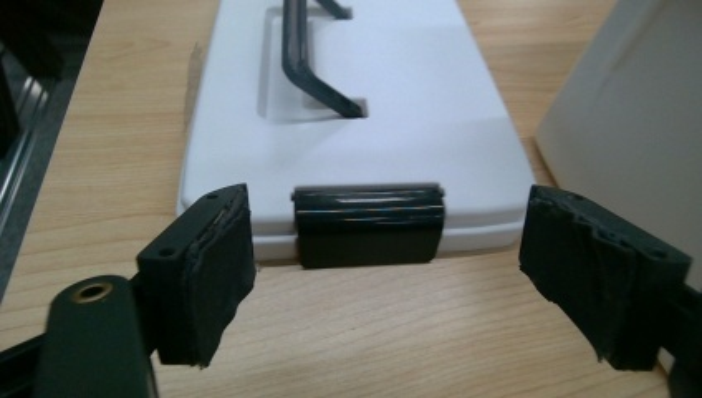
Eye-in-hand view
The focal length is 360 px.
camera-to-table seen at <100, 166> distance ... 19.8 centimeters
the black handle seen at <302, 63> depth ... 17.6 centimeters
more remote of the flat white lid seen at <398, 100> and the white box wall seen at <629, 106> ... the flat white lid
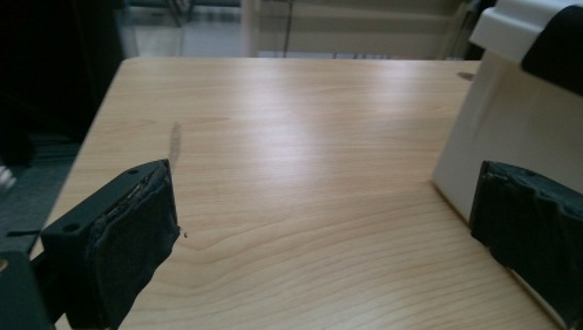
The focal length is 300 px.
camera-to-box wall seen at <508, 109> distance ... 18.2 centimeters
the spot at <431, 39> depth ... 169.3 centimeters
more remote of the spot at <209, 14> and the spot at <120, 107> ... the spot at <209, 14>
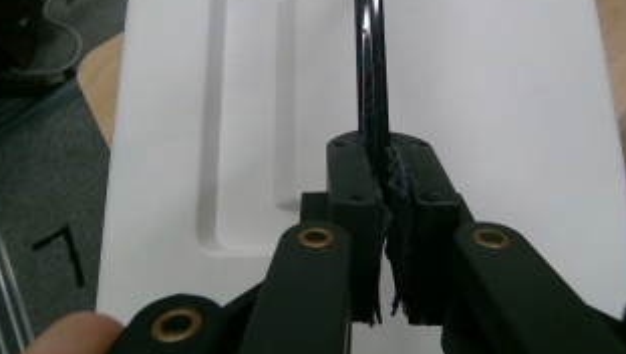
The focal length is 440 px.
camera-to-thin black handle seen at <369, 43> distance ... 11.6 centimeters
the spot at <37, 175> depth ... 119.1 centimeters
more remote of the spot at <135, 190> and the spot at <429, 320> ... the spot at <135, 190>
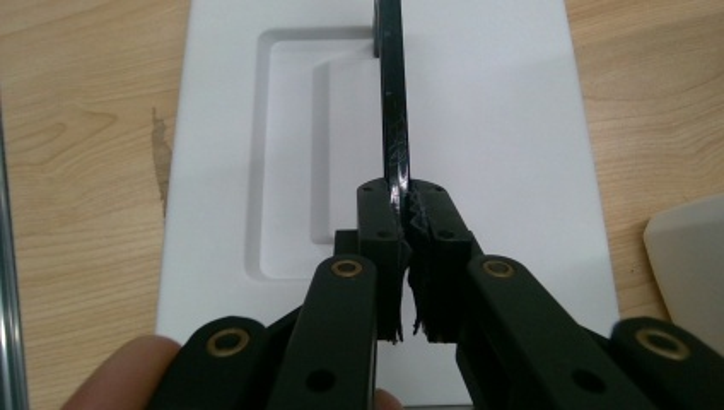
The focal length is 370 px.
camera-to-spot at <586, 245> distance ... 14.5 centimeters
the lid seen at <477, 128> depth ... 15.5 centimeters
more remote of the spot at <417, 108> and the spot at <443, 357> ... the spot at <417, 108>
